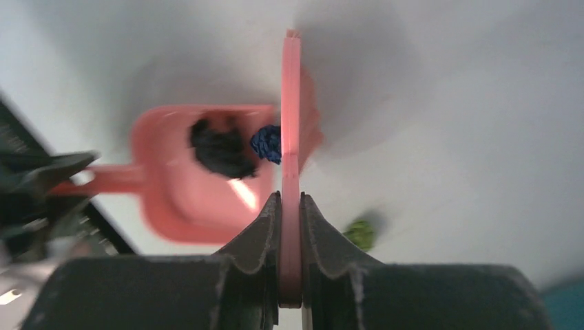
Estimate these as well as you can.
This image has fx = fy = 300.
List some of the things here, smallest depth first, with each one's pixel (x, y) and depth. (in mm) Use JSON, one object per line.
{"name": "dark blue crumpled object", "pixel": [266, 143], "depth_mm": 255}
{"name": "green crumpled object", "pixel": [361, 232], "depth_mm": 279}

